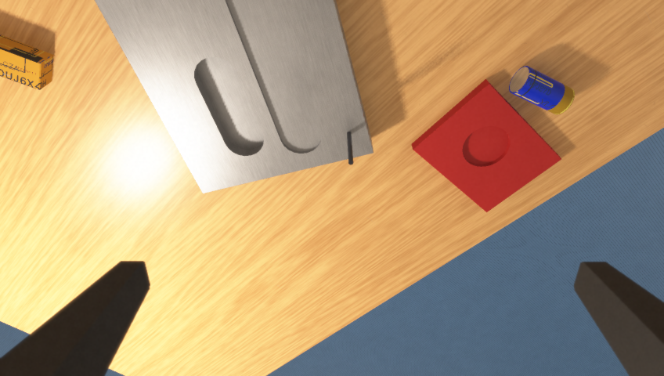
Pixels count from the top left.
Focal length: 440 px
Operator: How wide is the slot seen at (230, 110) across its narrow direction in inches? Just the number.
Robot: 1.5
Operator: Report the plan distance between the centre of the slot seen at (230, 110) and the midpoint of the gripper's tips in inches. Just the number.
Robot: 5.1
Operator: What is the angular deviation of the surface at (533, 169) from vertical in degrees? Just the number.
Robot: 90
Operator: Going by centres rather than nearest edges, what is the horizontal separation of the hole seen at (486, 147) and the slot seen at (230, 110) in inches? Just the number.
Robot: 9.7
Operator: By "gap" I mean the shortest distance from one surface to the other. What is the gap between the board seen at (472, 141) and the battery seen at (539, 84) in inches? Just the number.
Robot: 0.3
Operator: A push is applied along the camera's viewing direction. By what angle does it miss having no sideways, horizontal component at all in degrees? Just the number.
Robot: 36
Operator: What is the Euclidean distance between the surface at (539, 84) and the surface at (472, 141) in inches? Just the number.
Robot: 3.1
